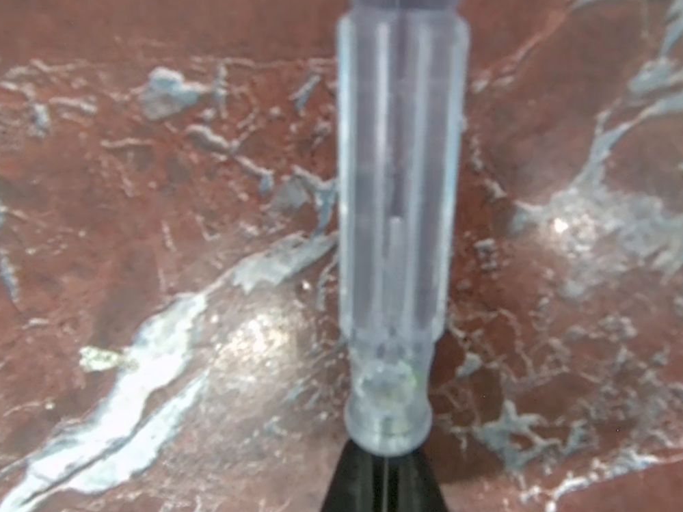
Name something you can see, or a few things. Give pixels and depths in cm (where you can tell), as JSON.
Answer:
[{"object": "screwdriver", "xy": [402, 177]}, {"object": "red-brown table", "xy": [24, 20], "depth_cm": 7.5}]

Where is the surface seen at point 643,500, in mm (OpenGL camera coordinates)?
(64, -48, -96)

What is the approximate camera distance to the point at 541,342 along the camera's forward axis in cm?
8.5

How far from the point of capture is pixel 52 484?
117 mm

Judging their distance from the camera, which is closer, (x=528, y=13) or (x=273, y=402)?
(x=528, y=13)

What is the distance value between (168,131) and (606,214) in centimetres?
7.5

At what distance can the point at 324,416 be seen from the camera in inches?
3.88

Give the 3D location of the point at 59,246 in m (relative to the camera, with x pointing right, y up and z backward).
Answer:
(-0.051, 0.002, -0.091)

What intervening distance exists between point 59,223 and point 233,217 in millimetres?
33

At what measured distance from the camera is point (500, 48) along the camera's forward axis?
0.07 metres

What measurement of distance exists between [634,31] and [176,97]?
0.236 ft

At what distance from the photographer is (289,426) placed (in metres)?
0.10

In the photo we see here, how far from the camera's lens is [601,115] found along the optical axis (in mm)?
67

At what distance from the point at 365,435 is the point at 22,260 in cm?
7.1

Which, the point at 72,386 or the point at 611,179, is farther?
the point at 72,386

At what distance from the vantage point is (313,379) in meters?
0.10

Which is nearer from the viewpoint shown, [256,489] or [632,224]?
[632,224]

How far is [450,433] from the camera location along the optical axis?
0.10 m
